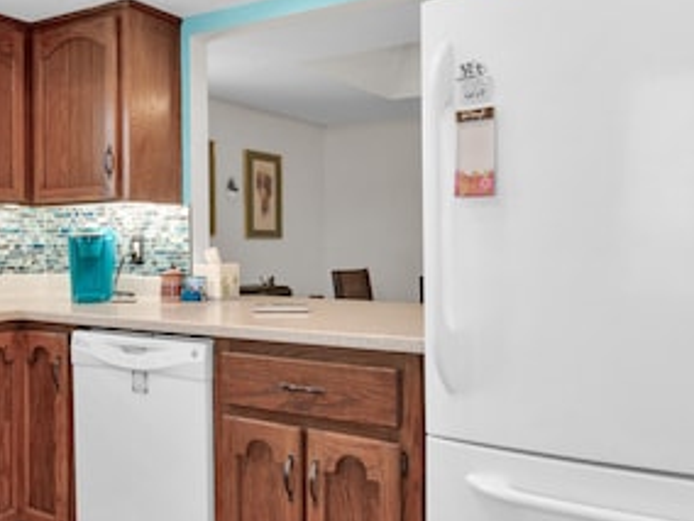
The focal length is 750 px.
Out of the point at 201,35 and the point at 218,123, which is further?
the point at 218,123

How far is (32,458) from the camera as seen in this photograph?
2581 millimetres

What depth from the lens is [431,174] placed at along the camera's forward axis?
165cm

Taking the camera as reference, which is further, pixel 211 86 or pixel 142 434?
pixel 211 86

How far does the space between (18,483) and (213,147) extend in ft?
12.5

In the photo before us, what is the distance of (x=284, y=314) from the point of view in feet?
8.16

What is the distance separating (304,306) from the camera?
9.11 ft

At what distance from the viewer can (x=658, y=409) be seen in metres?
1.41

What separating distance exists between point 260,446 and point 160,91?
5.76 ft

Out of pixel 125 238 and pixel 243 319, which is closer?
pixel 243 319

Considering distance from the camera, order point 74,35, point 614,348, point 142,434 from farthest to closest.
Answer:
point 74,35, point 142,434, point 614,348

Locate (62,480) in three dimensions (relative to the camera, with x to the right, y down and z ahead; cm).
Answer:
(-99, 76, 249)

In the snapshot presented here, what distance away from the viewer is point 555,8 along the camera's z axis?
1.49 metres

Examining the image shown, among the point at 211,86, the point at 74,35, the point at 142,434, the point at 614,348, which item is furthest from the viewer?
the point at 211,86

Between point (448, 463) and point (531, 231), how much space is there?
525 mm

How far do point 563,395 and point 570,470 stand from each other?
146 millimetres

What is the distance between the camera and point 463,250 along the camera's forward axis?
62.6 inches

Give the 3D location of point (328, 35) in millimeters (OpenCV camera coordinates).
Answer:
(-115, -1188, 3975)

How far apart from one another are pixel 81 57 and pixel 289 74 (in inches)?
87.6

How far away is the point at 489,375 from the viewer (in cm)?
157

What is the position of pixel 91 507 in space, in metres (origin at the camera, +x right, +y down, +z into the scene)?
(-0.86, 0.83, 2.42)

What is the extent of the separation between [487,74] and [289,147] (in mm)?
5774

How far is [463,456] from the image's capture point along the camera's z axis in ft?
5.31
